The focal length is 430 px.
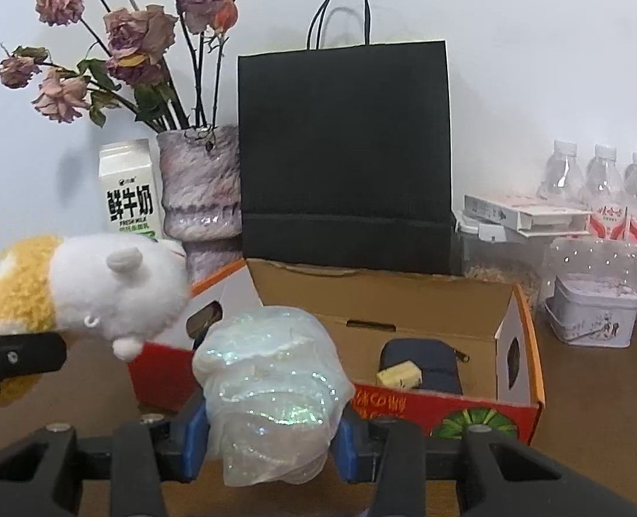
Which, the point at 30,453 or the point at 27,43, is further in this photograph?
the point at 27,43

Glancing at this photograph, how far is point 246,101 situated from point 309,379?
441mm

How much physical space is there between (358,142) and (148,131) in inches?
14.86

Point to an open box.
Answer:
(522, 343)

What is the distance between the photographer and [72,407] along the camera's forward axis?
13.33 inches

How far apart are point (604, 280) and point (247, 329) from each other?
49.4 centimetres

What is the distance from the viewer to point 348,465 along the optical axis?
0.305 ft

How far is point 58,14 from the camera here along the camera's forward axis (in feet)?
1.400

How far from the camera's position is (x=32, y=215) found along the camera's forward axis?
77.1 cm

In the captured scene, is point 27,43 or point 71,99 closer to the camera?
point 71,99

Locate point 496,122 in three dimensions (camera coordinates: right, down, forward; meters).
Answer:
(0.236, -0.180, 0.519)

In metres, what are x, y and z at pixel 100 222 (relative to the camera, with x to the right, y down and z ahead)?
(-0.399, -0.074, 0.728)

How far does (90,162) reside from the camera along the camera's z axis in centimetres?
69.8

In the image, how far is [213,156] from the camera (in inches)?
20.12

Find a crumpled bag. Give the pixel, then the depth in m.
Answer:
(272,378), 0.118 m

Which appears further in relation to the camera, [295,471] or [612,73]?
[612,73]

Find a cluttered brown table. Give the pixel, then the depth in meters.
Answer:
(618, 419), 0.297 meters

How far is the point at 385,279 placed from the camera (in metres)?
0.473

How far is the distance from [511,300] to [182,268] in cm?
35.6

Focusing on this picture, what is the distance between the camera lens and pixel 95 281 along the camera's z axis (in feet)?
0.541
